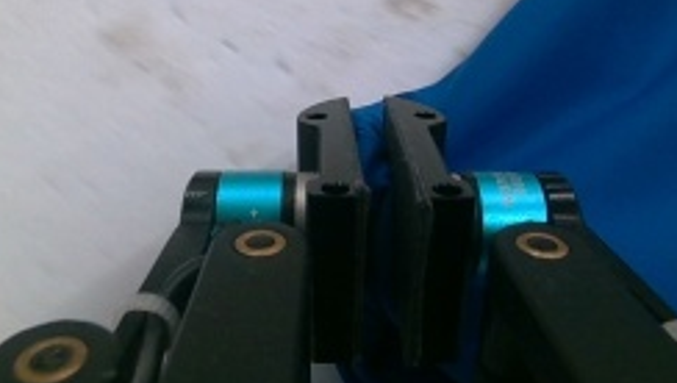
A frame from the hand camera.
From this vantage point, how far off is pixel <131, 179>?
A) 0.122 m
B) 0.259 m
A
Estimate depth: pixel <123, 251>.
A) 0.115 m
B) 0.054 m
A
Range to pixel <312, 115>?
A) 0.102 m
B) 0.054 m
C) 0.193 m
A
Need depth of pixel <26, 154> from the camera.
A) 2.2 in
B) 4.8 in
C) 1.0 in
B
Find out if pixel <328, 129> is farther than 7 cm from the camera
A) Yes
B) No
A
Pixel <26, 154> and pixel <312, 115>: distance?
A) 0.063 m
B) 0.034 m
A
